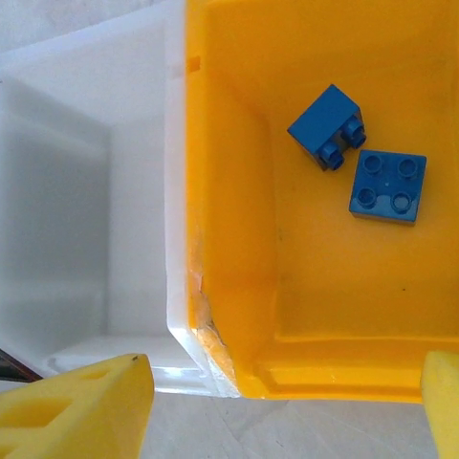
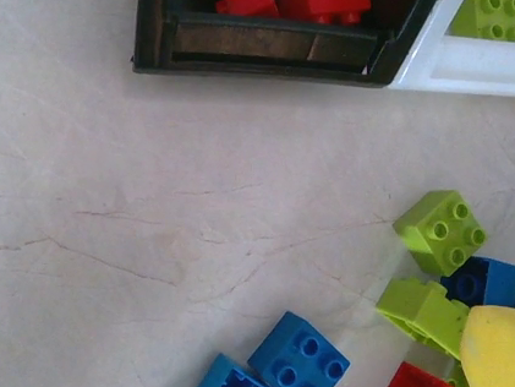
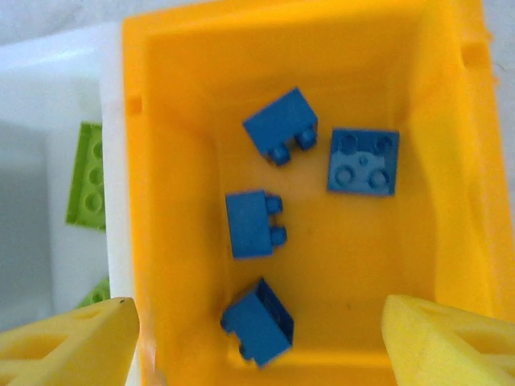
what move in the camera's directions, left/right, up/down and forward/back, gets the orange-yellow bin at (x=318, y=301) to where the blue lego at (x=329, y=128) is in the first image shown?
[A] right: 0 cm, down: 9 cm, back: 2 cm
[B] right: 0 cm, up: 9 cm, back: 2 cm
[B]
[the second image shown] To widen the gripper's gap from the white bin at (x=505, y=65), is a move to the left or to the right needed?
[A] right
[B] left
[B]
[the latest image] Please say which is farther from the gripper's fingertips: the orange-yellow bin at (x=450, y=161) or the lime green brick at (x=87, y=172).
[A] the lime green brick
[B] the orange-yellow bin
[A]
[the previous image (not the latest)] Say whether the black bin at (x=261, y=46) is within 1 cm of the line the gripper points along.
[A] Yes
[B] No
[B]
